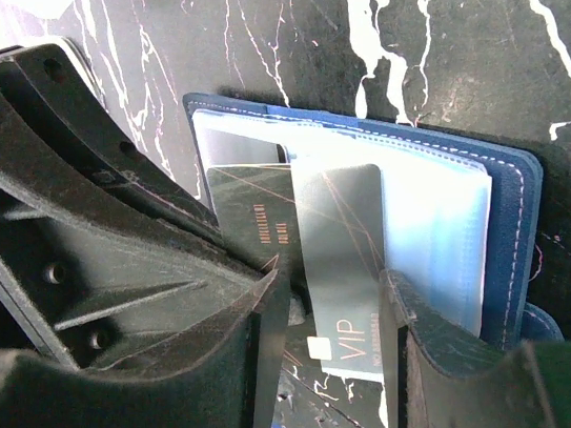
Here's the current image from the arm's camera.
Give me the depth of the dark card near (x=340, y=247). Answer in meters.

about 0.153 meters

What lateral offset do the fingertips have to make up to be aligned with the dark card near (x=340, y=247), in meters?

0.003 meters right

